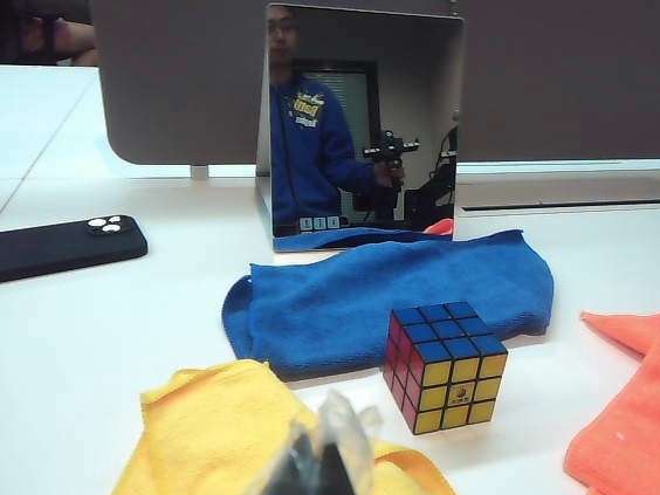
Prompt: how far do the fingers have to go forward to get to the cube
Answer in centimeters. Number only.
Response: 17.7

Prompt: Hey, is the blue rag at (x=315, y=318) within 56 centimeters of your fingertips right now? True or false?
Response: True.

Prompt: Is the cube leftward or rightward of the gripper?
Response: right

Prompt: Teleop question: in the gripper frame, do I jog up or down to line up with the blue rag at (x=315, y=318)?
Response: down

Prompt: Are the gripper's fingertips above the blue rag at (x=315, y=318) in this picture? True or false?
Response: False.

